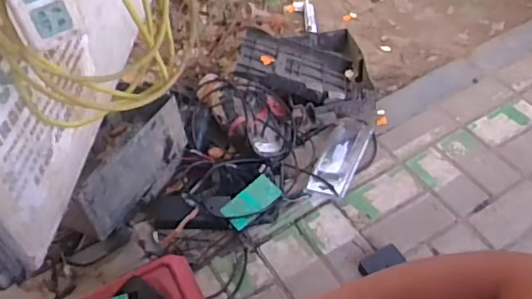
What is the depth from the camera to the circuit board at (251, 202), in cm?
119.2
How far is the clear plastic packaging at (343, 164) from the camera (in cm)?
127.6
